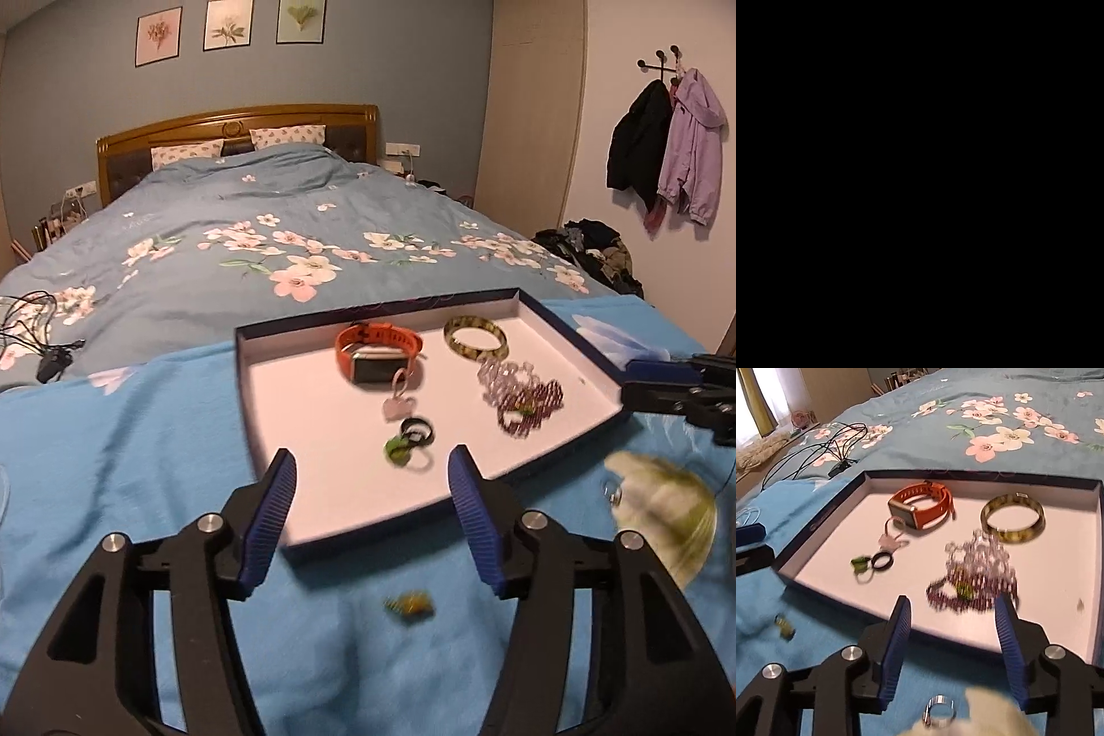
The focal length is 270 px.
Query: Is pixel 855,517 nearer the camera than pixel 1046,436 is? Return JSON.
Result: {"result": true}
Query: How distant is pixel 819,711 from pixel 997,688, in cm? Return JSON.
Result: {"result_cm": 12.8}
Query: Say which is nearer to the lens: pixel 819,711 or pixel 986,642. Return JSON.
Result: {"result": "pixel 819,711"}
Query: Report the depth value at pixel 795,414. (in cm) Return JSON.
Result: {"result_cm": 226.4}
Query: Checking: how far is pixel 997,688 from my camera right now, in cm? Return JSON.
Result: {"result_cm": 15.1}
